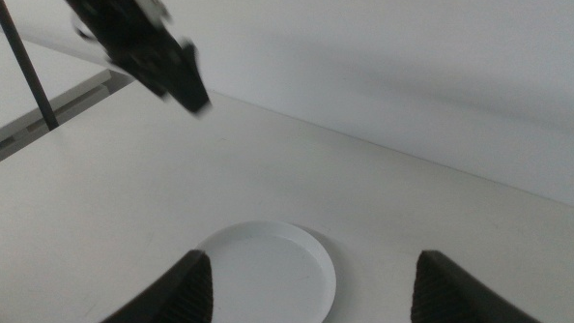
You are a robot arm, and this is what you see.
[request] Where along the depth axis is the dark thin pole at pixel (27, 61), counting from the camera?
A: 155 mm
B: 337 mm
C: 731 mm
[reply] C
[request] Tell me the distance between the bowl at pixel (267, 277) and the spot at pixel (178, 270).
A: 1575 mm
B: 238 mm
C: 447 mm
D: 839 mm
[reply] C
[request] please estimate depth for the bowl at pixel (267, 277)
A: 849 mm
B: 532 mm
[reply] B
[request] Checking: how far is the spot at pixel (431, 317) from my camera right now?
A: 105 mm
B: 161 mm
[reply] A
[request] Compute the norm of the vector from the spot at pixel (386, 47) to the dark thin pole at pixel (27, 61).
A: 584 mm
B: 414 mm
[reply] A
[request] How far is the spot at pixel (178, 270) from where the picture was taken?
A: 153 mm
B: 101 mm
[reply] B
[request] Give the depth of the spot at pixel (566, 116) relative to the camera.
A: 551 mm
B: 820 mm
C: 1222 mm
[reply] A
